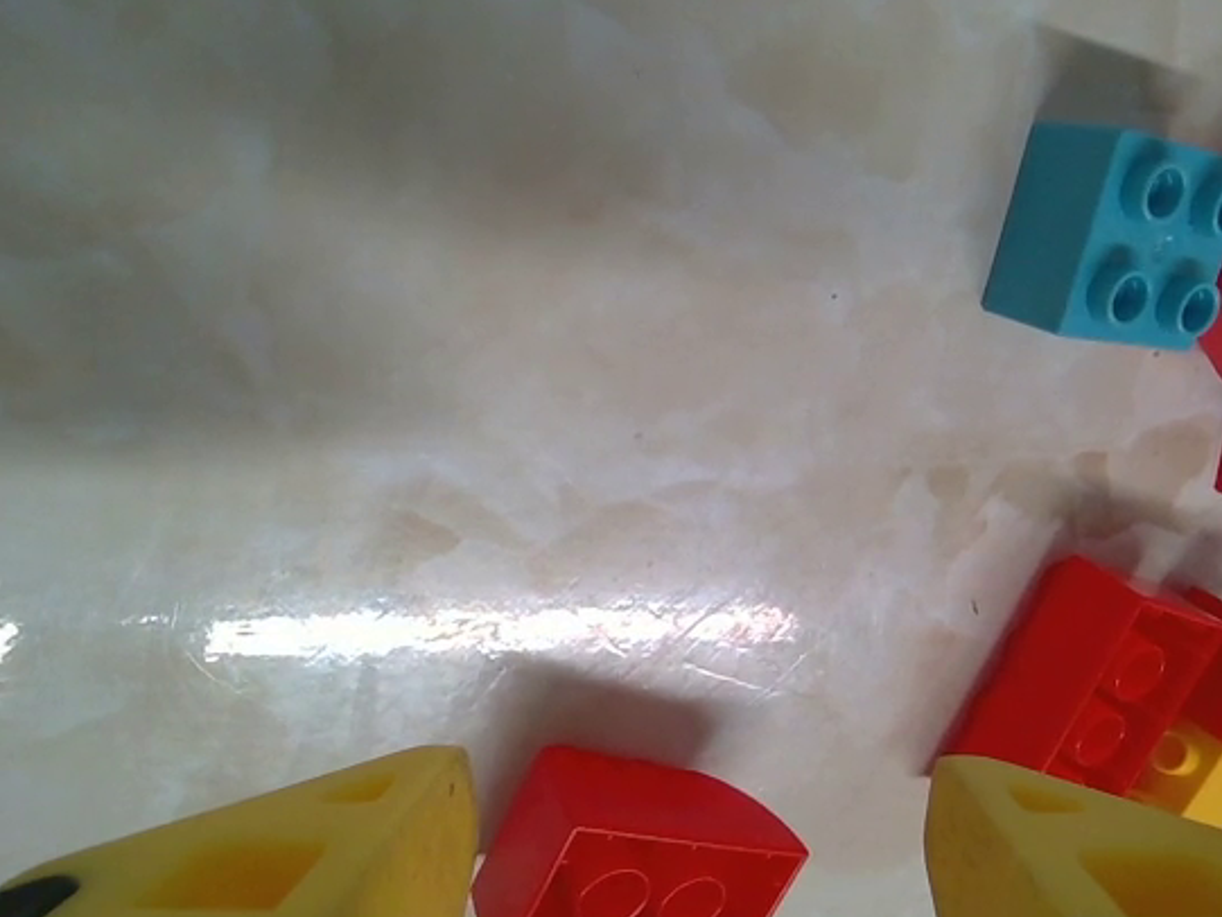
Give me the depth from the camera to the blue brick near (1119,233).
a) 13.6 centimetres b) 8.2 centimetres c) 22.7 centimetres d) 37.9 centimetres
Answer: a) 13.6 centimetres
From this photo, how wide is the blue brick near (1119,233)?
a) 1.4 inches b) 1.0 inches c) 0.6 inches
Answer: a) 1.4 inches
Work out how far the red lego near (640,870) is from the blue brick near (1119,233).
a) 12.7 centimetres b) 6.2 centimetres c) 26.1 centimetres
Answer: a) 12.7 centimetres
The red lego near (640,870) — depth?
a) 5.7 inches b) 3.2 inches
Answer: a) 5.7 inches
